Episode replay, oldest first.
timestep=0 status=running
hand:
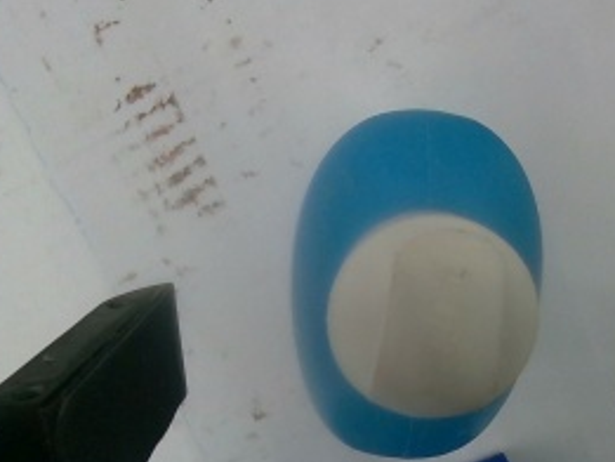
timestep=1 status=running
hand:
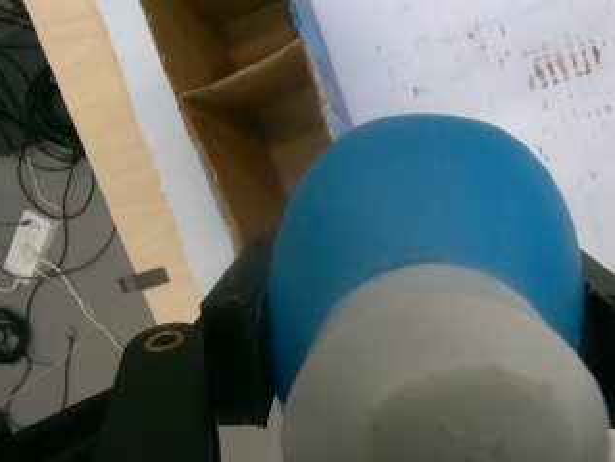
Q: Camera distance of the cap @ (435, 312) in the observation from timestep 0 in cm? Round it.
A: 7 centimetres
